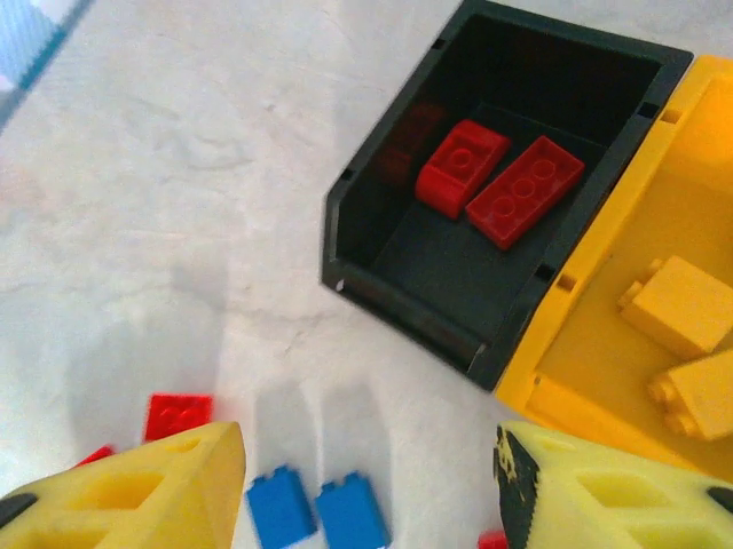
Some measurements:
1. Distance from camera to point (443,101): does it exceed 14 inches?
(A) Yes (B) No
(B)
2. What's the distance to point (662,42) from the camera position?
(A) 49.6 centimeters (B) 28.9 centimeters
(B)
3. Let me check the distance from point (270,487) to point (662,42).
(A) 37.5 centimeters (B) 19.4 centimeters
(A)
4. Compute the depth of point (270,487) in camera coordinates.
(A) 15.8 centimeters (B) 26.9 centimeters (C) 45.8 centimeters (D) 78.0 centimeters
(B)
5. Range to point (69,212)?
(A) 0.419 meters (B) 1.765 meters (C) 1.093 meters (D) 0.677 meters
(A)
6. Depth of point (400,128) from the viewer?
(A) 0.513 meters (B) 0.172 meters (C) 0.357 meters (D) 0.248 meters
(D)
